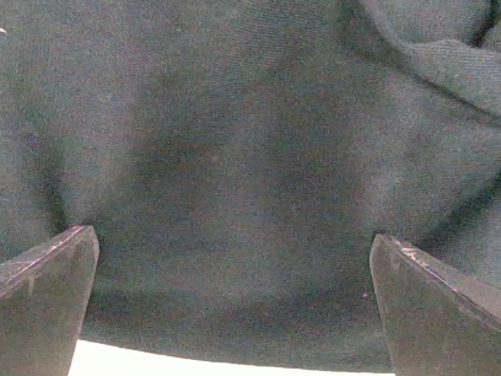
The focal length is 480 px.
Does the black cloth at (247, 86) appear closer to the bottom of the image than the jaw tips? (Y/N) N
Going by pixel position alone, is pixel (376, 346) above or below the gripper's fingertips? below
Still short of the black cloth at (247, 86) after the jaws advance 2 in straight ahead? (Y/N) N
